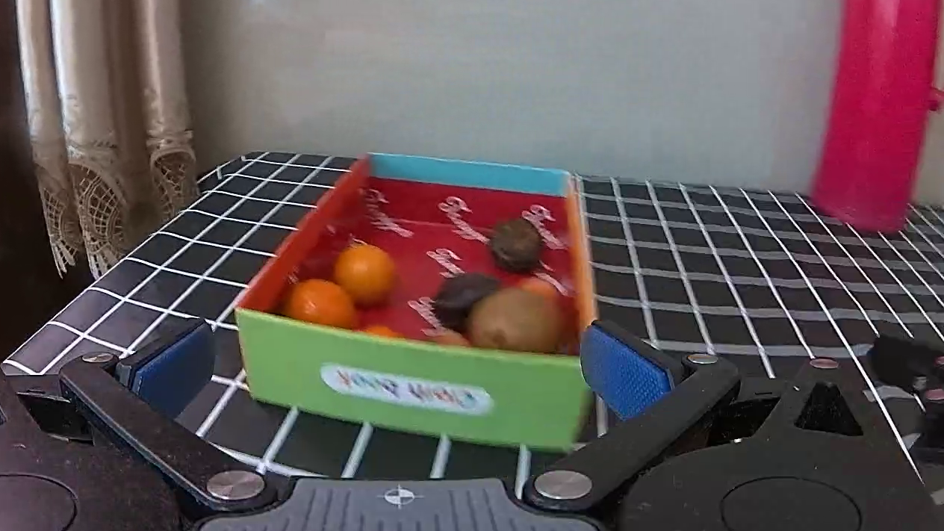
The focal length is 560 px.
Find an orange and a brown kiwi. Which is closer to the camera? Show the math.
Orange: pixel (364, 272), depth ≈ 34.2 cm
Brown kiwi: pixel (514, 320), depth ≈ 26.0 cm
Comparison: 26.0 < 34.2
Closer: brown kiwi
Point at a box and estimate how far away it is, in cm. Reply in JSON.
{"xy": [431, 211], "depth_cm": 46.6}
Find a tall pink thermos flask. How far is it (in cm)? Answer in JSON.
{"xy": [879, 175], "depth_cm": 42.8}
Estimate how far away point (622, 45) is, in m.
0.561
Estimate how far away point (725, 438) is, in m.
0.079
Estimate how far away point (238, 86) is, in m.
0.679
